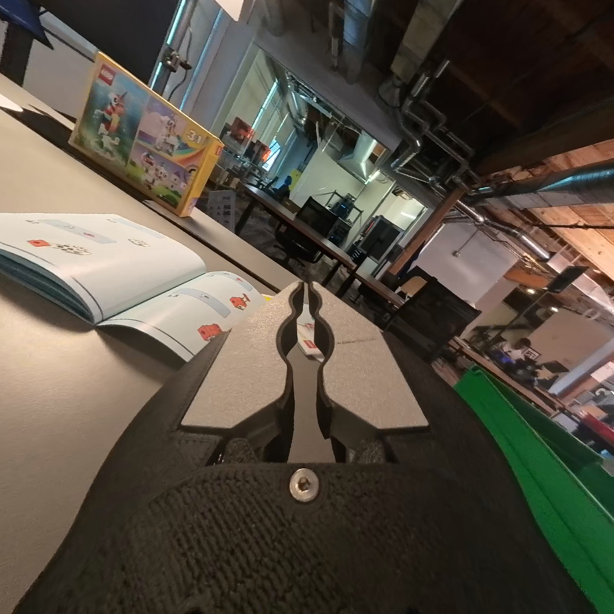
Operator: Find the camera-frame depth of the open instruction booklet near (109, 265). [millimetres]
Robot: 204 millimetres
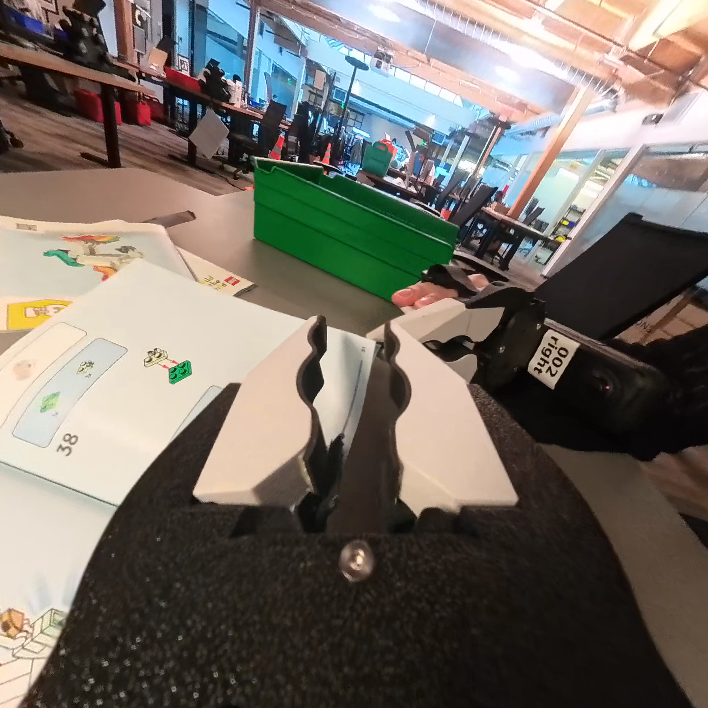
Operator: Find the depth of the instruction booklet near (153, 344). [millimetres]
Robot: 165 millimetres
